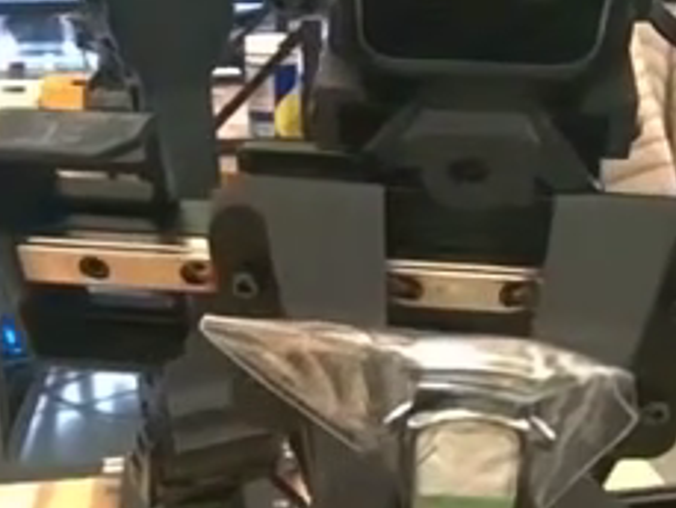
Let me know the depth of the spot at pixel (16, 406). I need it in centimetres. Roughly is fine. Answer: 220 cm.
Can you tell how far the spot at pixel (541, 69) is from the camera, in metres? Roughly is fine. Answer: 0.18 m.
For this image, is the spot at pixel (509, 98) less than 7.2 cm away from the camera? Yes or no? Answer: No.
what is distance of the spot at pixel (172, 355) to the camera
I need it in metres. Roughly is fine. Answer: 0.20 m.
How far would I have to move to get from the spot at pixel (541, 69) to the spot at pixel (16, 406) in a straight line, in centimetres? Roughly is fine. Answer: 220 cm.
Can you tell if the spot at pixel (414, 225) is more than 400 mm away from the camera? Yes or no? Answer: No.
